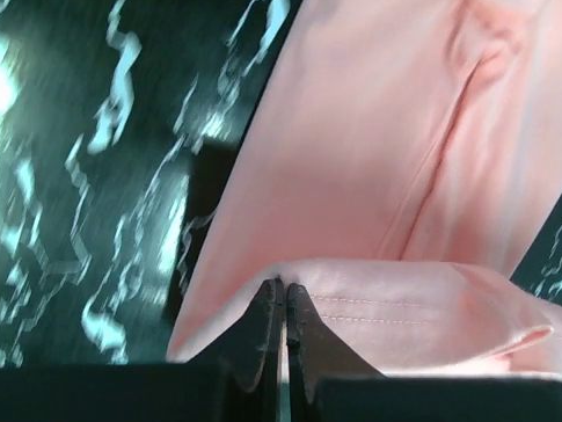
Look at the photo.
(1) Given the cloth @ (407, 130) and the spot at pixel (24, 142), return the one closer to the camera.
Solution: The spot at pixel (24, 142), by the look of it.
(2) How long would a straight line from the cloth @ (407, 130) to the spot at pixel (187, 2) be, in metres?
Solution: About 0.128 metres, straight-line.
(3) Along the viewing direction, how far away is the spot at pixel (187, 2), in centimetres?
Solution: Estimated at 21.0 centimetres.
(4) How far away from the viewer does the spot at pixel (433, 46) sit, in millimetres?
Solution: It's 241 millimetres away.
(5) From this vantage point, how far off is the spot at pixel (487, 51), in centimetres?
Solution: Depth: 25.1 centimetres.
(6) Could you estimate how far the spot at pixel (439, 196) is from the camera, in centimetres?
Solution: The camera is 26.9 centimetres from the spot at pixel (439, 196).
